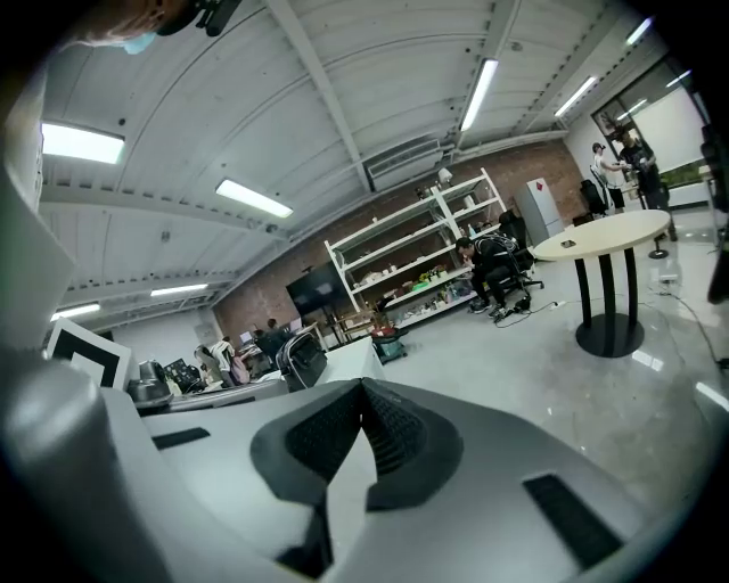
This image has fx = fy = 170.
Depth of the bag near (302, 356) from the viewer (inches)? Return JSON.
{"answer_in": 22.5}
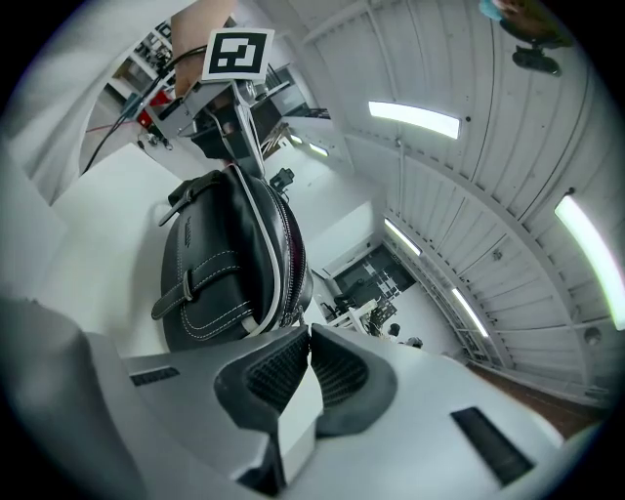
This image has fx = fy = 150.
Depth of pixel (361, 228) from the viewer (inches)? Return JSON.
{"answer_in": 160.0}
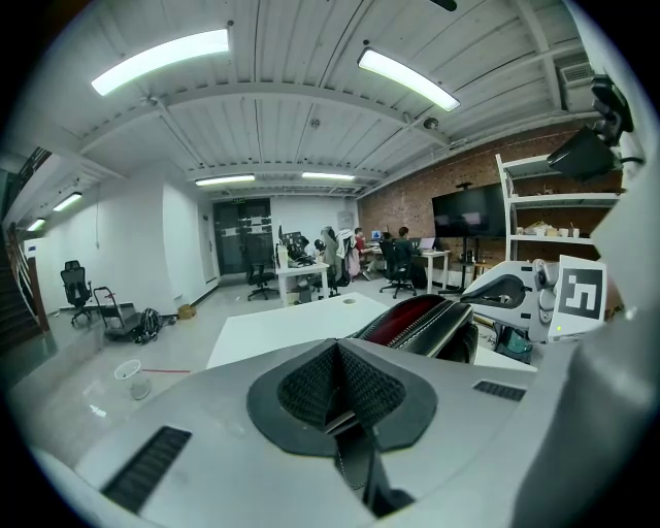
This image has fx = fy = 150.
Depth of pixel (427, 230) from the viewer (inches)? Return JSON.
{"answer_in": 117.0}
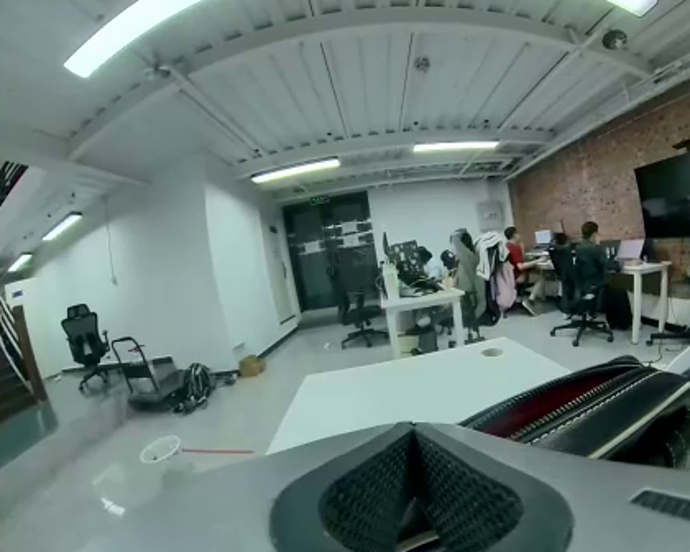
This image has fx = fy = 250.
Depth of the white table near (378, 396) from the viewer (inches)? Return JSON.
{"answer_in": 19.6}
